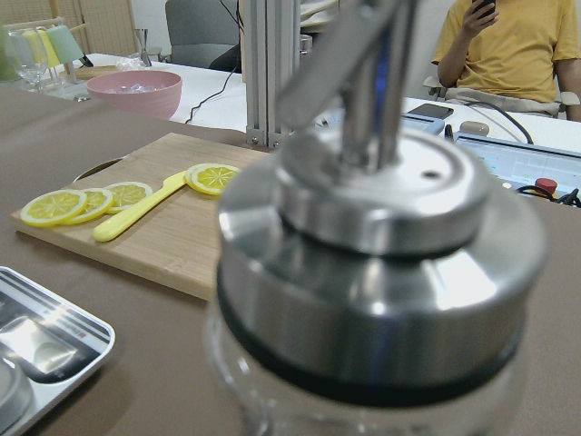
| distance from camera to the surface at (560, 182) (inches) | 26.0 |
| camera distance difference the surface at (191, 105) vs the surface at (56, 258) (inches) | 27.8 |
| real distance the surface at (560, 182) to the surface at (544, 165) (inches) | 2.3 |
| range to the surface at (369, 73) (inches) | 7.3 |
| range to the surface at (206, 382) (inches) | 10.2 |
